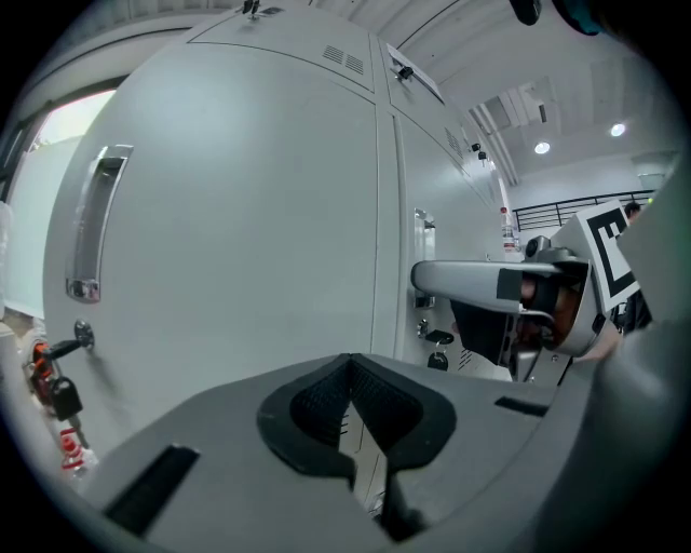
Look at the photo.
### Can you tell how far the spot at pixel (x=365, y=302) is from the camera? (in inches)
5.2in

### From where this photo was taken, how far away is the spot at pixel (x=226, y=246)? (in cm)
8.3cm

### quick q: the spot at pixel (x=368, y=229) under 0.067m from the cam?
no

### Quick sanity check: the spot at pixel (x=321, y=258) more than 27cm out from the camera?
no

